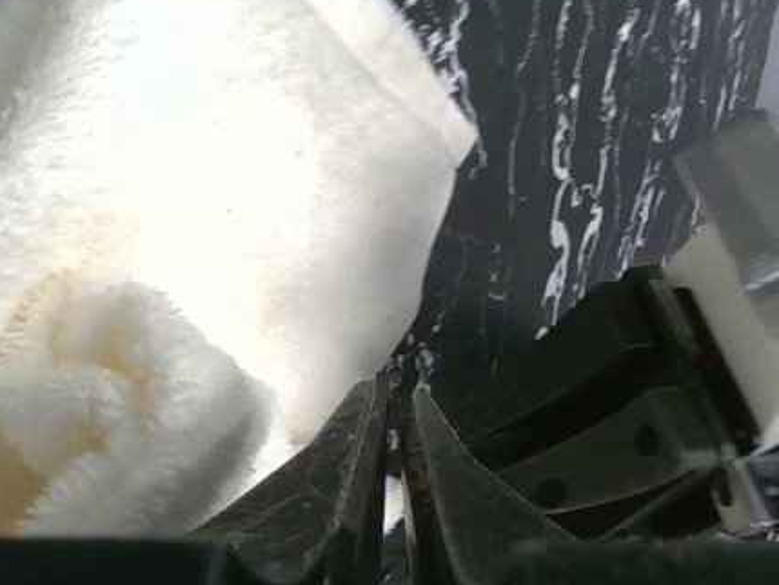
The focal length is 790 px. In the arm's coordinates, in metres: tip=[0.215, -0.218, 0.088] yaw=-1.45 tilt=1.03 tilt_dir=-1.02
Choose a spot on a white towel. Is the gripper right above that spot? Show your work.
White towel: pixel (118, 304)
Spot straight below the gripper: (170, 313)
Error right in the picture ≈ -0.020 m
Error up in the picture ≈ 0.016 m
Picture right, in the arm's axes = (cos(yaw), sin(yaw)) = (cos(-1.45), sin(-1.45)) = (0.121, -0.993)
Picture up, in the arm's axes = (-sin(yaw), cos(yaw)) = (0.993, 0.121)
Move = error right × picture right + error up × picture up = -0.020 × (0.121, -0.993) + 0.016 × (0.993, 0.121) = (0.013, 0.022) m
New position = tip + move = (0.215, -0.218) + (0.013, 0.022) = (0.228, -0.196) m
Distance to move = √(0.013² + 0.022²) = 0.026 m
Lined up (within 0.02 m)? 0.026 ≥ 0.02, so no
